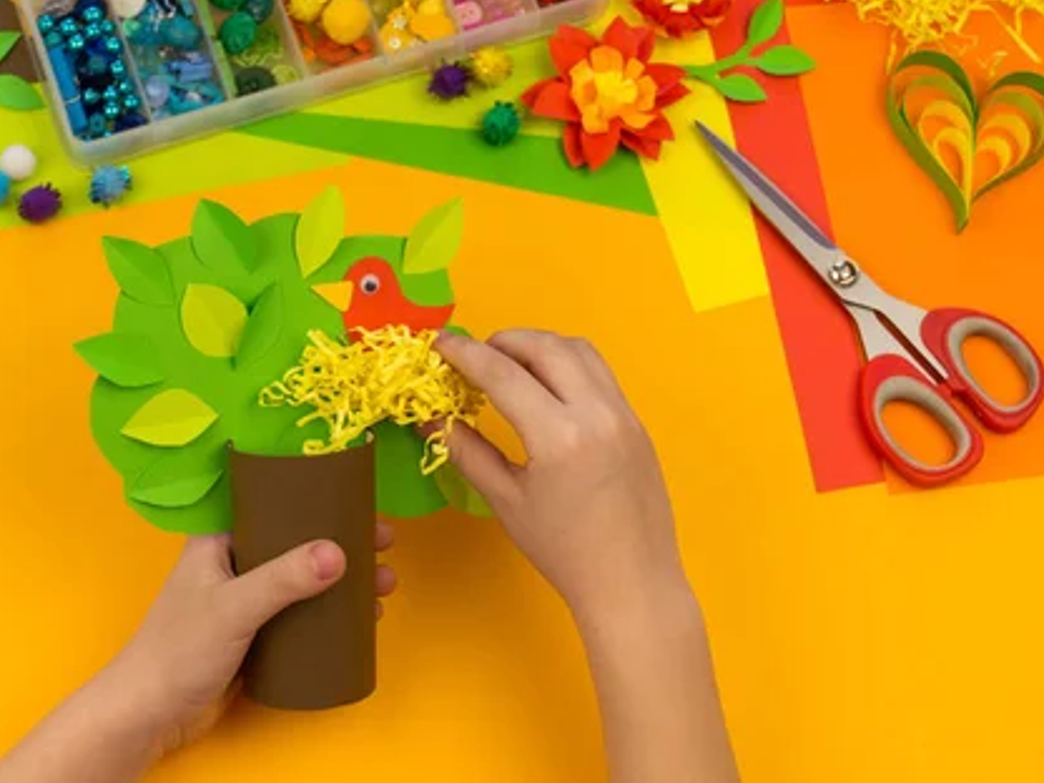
Query: If you stretched a string from the scissors near (902,342) straight to the paper tree craft near (244,345), how long would it be (cm)?
Result: 27.2
Query: If you stretched a string from the shredded yellow paper pile near (377,390) straight to the quilled paper heart near (972,126), how long would it be (cm)?
Result: 30.1
Query: If you stretched a string from the brown cardboard tube near (327,621) straight to the green paper leaf cutout near (176,480), how long would it be (cm)?
Result: 7.0
Query: So how long's the shredded yellow paper pile near (377,390) (cm)?
Result: 7.2
Query: How wide does the paper tree craft near (244,345) measure (cm)?
Result: 14.5
